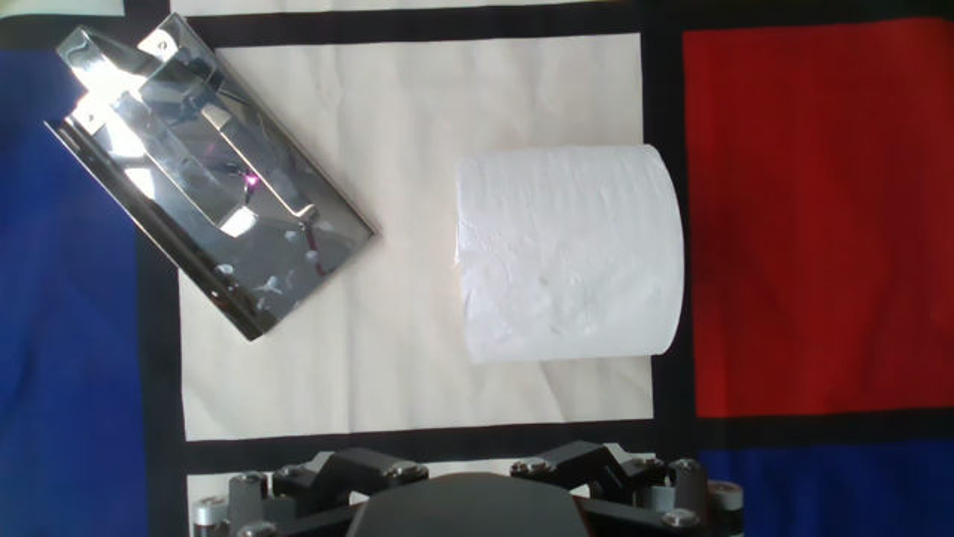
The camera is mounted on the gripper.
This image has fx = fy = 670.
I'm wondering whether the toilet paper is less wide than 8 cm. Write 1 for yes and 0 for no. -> 0
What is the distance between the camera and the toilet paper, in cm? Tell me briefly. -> The depth is 32.4 cm.
